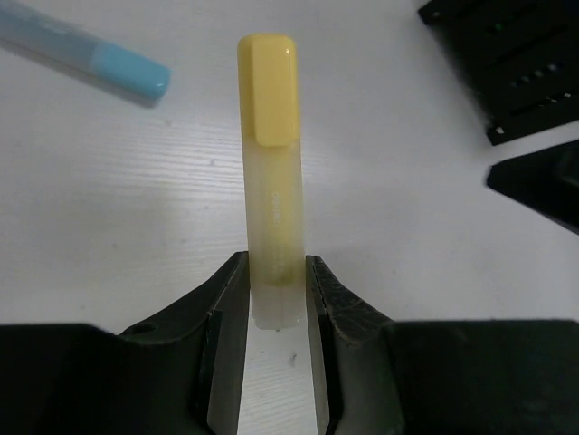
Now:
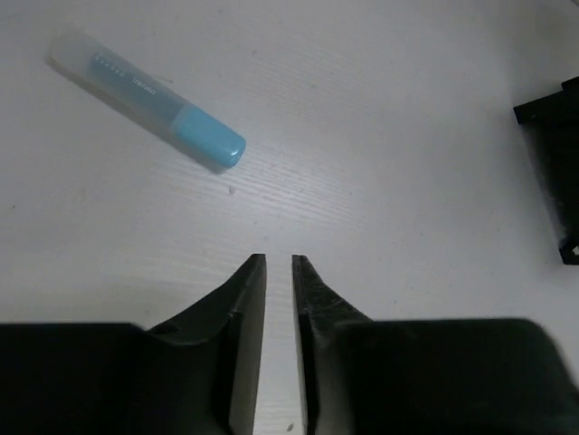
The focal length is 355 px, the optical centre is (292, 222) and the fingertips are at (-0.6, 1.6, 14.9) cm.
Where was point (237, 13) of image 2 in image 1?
out of view
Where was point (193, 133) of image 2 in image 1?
[114, 69]
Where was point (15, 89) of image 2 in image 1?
out of view
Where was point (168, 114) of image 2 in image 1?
[84, 54]
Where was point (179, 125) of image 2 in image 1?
[98, 64]
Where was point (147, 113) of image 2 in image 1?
[63, 56]
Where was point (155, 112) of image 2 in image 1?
[70, 54]
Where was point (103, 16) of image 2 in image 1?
out of view
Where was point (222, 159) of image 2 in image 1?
[149, 91]
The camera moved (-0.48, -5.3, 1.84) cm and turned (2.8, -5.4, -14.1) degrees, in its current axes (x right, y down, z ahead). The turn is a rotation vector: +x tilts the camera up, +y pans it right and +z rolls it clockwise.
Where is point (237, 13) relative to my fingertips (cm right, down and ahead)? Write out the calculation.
In image 1: out of view, so can't triangulate
Estimated depth ≈ 25.1 cm
Right of the camera ≈ -3.9 cm
Down from the camera ≈ -15.0 cm
Offset = (right, down, depth) − fingertips = (-3.9, -15.0, 25.1) − (-0.6, 1.6, 14.9) = (-3.3, -16.6, 10.2) cm
Between the fingers? no
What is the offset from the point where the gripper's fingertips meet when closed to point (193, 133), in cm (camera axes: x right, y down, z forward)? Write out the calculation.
In image 1: (114, 69)
Lens distortion: small
Without the rotation = (114, 69) rotated by (-2.8, 5.4, 14.1) degrees = (194, 62)
Disparity in y = 62 − 133 = -71 px
Pixels from centre = 62 − 222 = -160 px
Depth = (focal length × move down − pixels from centre × move ahead) / disparity = (355 × (-5.3) − (-160) × 1.84) / (-71) = (-1881.5 − (-294.4)) / (-71) = -1587.1 / (-71) = 22.4 cm
Right of the camera = (x − centre x) × depth / focal length = (193 − 292) × 22.4 / 355 = -6.2 cm
Down from the camera = (y − centre y) × depth / focal length = (133 − 222) × 22.4 / 355 = -5.6 cm
Offset = (right, down, depth) − fingertips = (-6.2, -5.6, 22.4) − (-0.6, 1.6, 14.9) = (-5.6, -7.2, 7.5) cm
Between the fingers? no
